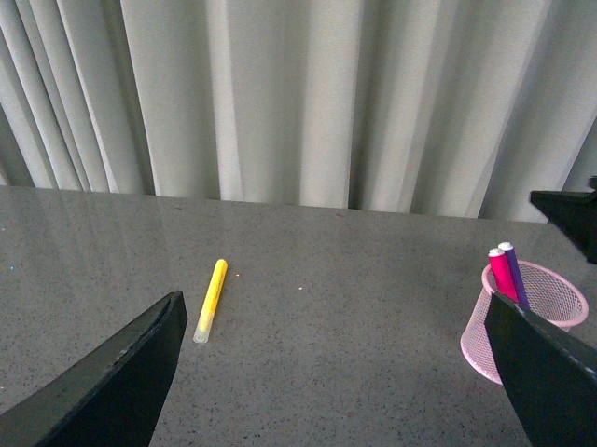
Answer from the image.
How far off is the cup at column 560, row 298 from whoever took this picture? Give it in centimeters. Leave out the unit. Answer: 35.9
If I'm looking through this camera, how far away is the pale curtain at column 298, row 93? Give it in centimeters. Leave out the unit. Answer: 59.0
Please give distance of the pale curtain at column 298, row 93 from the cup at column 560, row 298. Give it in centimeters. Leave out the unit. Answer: 44.5
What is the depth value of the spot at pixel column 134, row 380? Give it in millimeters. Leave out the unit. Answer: 74
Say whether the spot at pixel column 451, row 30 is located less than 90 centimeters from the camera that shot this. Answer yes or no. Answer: Yes
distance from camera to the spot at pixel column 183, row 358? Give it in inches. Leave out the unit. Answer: 15.0
